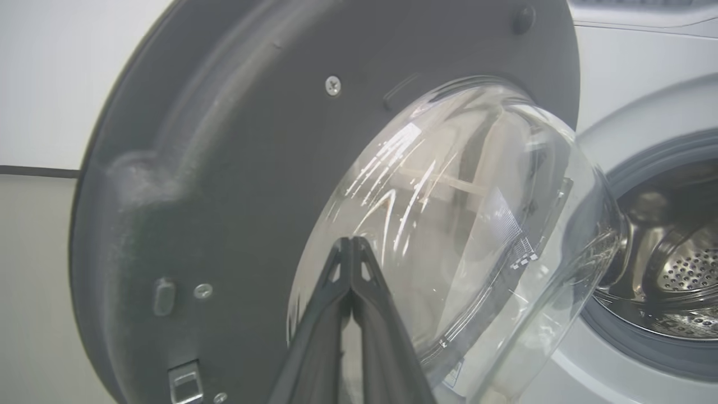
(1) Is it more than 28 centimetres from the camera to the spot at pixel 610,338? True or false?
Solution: true
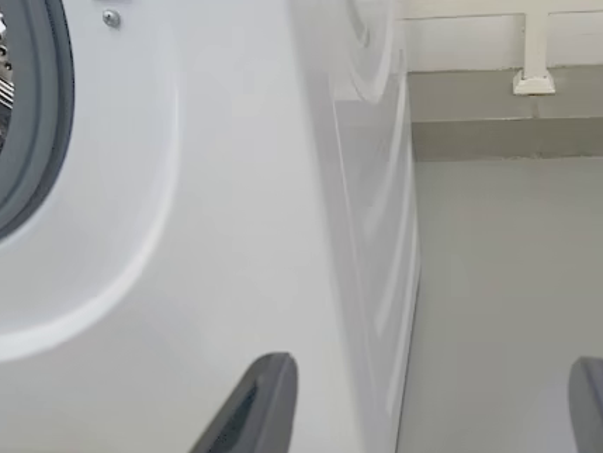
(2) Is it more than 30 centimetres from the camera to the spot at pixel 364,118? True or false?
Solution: true
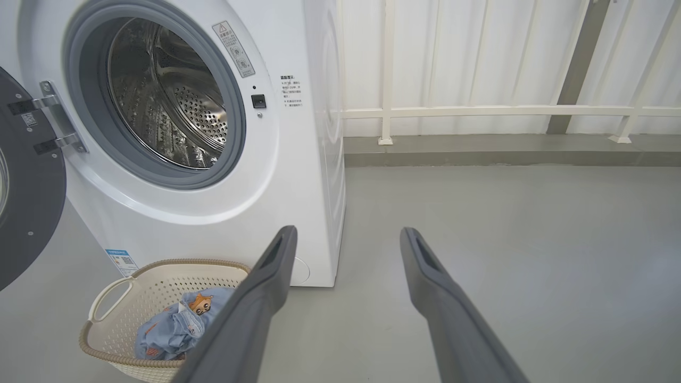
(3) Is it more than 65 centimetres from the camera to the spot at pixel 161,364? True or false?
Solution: false
